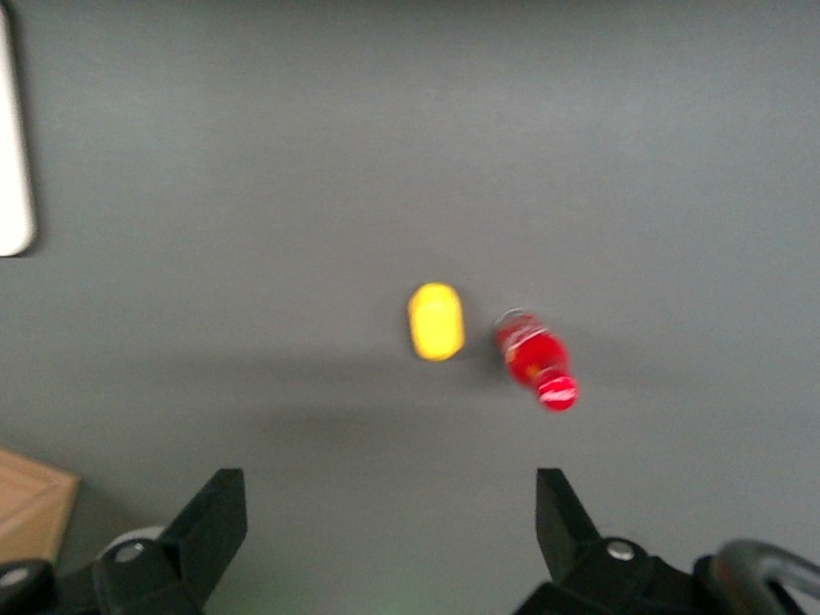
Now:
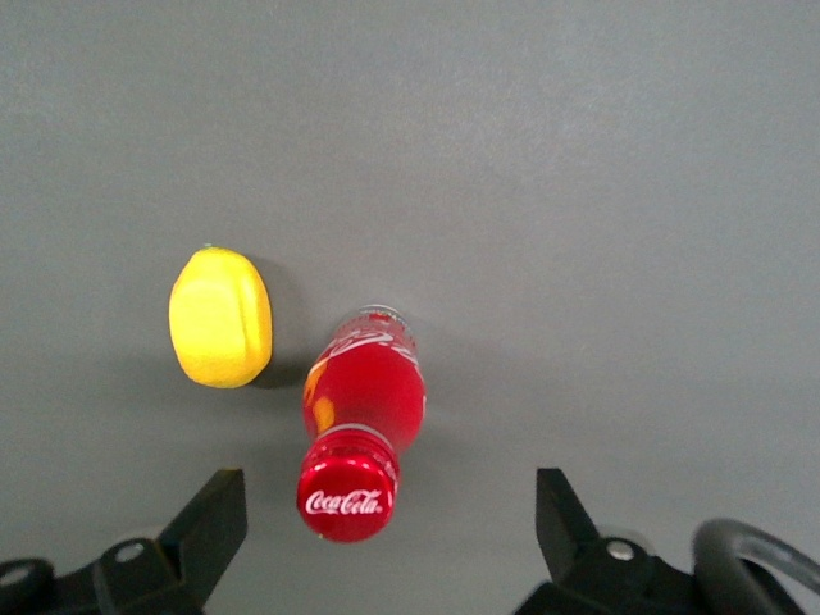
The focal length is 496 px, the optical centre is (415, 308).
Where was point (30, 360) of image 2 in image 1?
[324, 348]
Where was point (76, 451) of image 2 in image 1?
[348, 399]
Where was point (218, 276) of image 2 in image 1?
[440, 299]
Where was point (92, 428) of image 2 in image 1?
[357, 386]
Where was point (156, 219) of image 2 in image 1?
[393, 267]
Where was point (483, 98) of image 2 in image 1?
[579, 184]
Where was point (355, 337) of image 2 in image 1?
[530, 330]
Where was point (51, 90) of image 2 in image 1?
[337, 200]
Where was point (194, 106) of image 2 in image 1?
[413, 203]
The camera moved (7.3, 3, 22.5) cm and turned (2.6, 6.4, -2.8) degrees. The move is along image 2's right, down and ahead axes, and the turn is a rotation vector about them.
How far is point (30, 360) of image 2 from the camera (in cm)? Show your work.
Match in image 1: (324, 348)
Lens distortion: small
Corrected for the turn = (324, 348) rotated by (-2.6, -6.4, 2.8) degrees = (262, 366)
Shift in x = 262 − 30 = 232 px
Pixels from centre = 262 − 415 = -153 px
Depth = (focal length × move right − pixels from centre × move ahead) / shift = (496 × 7.3 − (-153) × 22.5) / 232 = (3620.8 − (-3442.5)) / 232 = 7063.3 / 232 = 30.4 cm
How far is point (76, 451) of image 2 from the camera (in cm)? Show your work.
Match in image 1: (348, 399)
Lens distortion: small
Corrected for the turn = (348, 399) rotated by (-2.6, -6.4, 2.8) degrees = (284, 420)
Shift in x = 284 − 76 = 208 px
Pixels from centre = 284 − 415 = -131 px
Depth = (focal length × move right − pixels from centre × move ahead) / shift = (496 × 7.3 − (-131) × 22.5) / 208 = (3620.8 − (-2947.5)) / 208 = 6568.3 / 208 = 31.6 cm
